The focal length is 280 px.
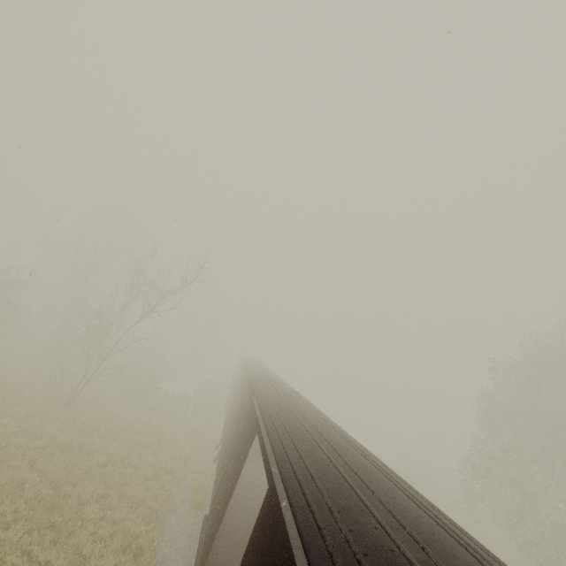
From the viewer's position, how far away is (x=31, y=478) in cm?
964

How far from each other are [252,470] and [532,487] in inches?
728

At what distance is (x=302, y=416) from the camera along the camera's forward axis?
7.79 m

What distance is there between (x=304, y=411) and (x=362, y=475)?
4375 millimetres

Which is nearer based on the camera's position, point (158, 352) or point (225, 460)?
point (225, 460)

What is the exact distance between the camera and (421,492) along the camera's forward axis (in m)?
27.5

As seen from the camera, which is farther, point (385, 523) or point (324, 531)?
point (385, 523)

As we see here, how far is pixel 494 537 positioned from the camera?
23.1m

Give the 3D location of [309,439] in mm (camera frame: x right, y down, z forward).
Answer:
(554, 3208, 5816)

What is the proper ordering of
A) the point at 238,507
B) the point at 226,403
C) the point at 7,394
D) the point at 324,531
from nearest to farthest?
1. the point at 324,531
2. the point at 238,507
3. the point at 7,394
4. the point at 226,403

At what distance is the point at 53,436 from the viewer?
11.9m

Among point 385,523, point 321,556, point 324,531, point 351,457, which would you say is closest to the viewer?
point 321,556

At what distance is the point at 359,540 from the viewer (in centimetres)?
275

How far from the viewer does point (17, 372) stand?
16.5m

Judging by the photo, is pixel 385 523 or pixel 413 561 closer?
pixel 413 561

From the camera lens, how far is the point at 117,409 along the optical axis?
17.4 metres

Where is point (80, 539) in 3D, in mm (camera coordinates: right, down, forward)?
(-5509, 6980, 7715)

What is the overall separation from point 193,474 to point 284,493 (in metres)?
12.6

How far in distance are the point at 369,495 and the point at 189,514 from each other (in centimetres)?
976

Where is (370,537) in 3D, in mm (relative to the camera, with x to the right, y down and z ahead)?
(875, 2553, 2842)

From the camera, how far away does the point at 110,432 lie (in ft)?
46.1
